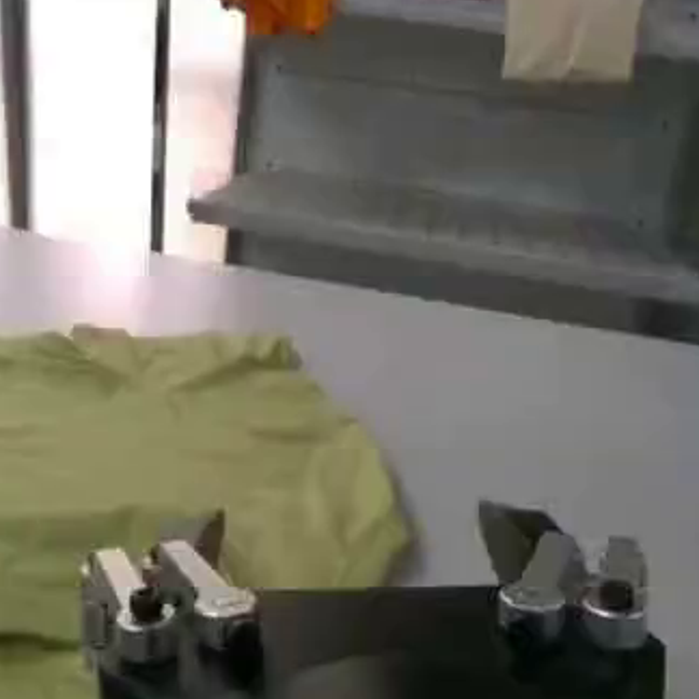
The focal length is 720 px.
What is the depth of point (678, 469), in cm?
43.7
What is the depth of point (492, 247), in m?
1.198
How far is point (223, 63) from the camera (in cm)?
163.8
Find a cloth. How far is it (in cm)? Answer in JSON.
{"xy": [574, 7], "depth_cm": 103.9}
